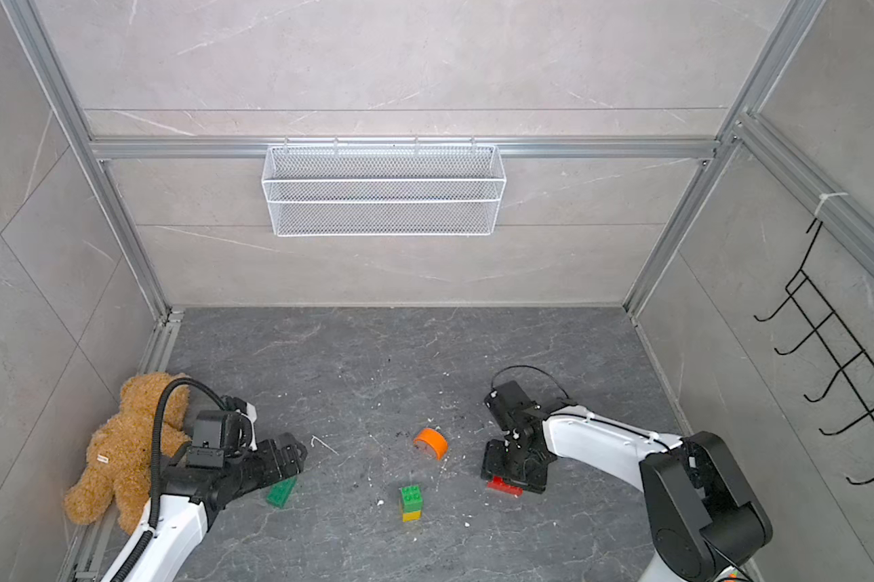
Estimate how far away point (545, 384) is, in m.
1.091
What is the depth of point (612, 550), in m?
0.864
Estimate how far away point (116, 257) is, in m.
1.081
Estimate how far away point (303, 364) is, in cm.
112.6
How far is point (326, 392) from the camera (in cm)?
107.3
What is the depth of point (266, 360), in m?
1.137
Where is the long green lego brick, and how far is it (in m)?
(279, 494), 0.907 m
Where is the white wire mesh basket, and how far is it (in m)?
(304, 198), 0.956 m
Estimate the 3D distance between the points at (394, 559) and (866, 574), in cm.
67.0
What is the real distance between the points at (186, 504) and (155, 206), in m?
0.734
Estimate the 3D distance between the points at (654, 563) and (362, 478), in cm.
51.8
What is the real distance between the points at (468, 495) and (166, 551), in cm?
57.4
